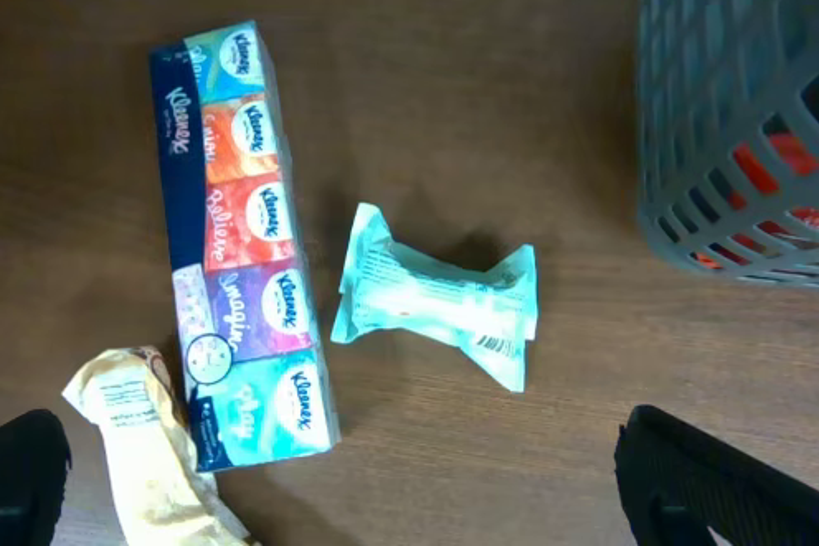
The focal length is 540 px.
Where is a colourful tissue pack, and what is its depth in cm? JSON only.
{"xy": [263, 419], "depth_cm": 27.8}
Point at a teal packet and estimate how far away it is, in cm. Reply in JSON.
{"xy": [468, 307], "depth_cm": 29.1}
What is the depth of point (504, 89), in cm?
37.6
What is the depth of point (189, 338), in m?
0.293
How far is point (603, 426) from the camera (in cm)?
31.2
